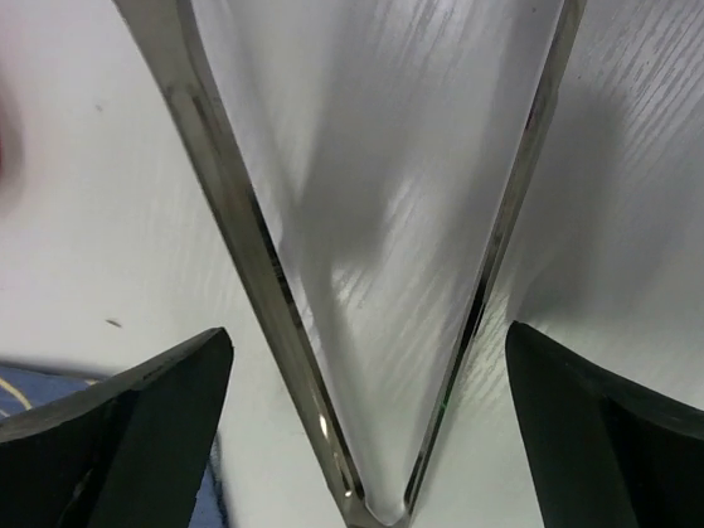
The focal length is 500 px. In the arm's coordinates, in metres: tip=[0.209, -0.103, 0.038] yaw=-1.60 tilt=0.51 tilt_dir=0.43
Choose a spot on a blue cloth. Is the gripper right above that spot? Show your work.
Blue cloth: at (9, 390)
Going straight down, the gripper lands at: (384, 305)
Offset right in the picture ≈ -0.176 m
Offset up in the picture ≈ -0.061 m
Picture right, in the arm's axes = (cos(yaw), sin(yaw)) = (cos(-1.60), sin(-1.60)) = (-0.029, -1.000)
Picture up, in the arm's axes = (-sin(yaw), cos(yaw)) = (1.000, -0.029)
Move = offset right × picture right + offset up × picture up = -0.176 × (-0.029, -1.000) + (-0.061) × (1.000, -0.029) = (-0.056, 0.178) m
New position = tip + move = (0.209, -0.103) + (-0.056, 0.178) = (0.153, 0.075) m
Distance to move = √((-0.056)² + 0.178²) = 0.187 m
Lined up (within 0.02 m)? 0.187 ≥ 0.02, so no
